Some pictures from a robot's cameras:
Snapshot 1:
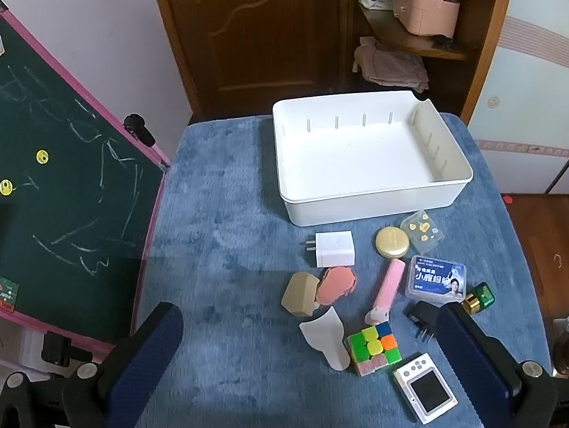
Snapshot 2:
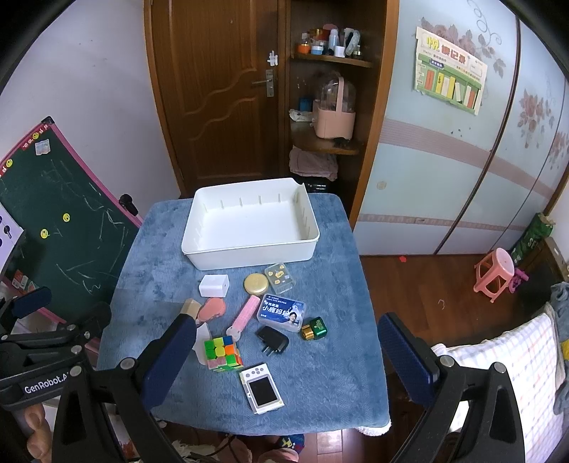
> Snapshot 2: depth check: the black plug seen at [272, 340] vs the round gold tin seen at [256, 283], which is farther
round gold tin
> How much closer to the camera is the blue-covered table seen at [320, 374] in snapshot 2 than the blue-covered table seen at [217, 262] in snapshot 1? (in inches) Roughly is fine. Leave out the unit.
4
